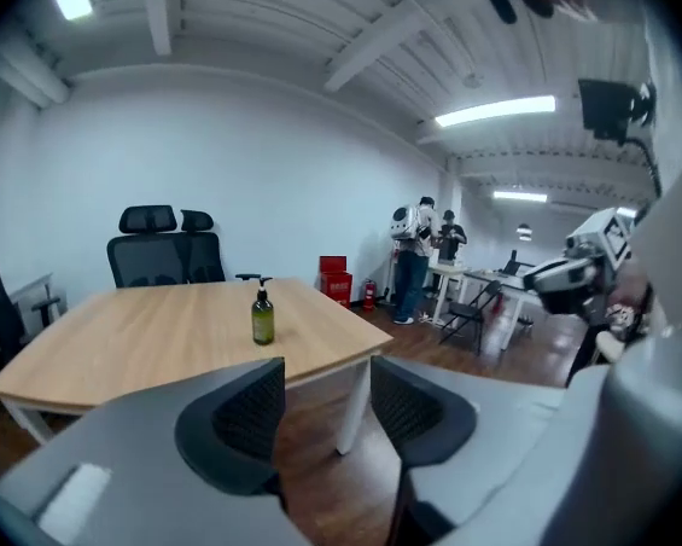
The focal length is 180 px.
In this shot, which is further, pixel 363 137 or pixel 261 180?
pixel 363 137

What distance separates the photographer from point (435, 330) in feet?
5.645

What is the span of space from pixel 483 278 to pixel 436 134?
1.726 meters

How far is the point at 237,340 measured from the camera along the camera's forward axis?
35.6cm

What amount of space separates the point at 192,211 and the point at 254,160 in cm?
58.1

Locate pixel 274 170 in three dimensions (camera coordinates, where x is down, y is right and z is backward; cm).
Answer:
(-78.5, -50.4, -124.3)

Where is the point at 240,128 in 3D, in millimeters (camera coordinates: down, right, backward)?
(-1044, -712, -1005)

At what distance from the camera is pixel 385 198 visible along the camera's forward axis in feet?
6.450

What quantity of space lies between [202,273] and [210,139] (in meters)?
0.919

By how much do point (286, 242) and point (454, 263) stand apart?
2.088 metres

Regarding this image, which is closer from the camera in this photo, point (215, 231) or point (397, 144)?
point (215, 231)

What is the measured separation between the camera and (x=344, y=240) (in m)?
1.780

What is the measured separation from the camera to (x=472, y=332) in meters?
1.696

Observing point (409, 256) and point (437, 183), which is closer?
point (409, 256)

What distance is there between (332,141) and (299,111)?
0.386 metres

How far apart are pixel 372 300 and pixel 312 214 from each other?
1155 millimetres

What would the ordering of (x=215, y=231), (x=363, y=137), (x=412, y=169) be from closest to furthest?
(x=215, y=231) → (x=363, y=137) → (x=412, y=169)

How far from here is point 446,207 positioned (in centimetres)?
264.3

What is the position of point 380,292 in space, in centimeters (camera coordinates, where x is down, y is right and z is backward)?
(25.6, 51.3, -230.6)

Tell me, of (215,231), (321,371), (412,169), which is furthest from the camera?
(412,169)

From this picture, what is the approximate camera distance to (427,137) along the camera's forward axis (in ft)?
5.954

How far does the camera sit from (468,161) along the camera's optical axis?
7.721ft

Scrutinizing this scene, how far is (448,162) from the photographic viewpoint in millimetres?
2483
